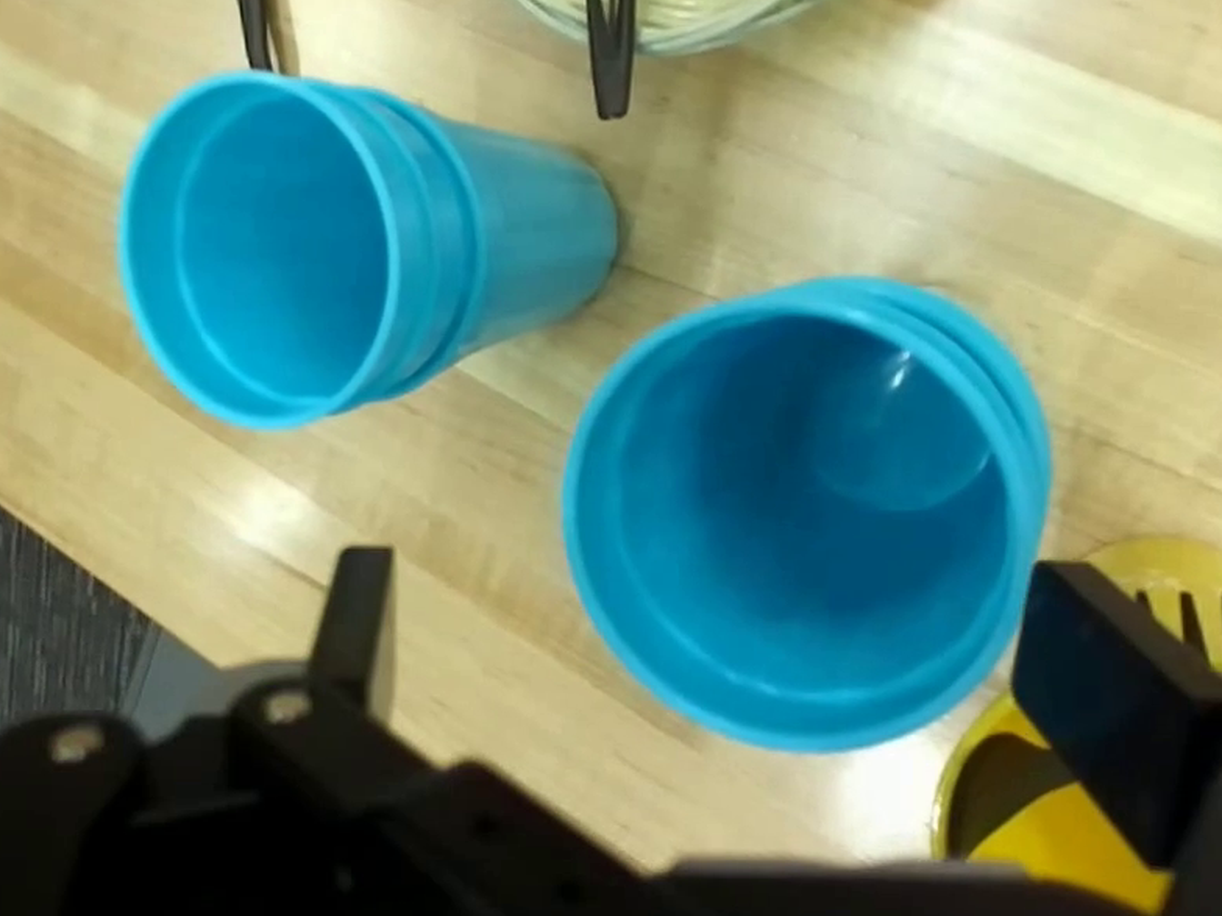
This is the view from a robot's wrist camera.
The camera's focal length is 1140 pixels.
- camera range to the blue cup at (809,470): 0.322 m
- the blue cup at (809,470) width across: 0.080 m
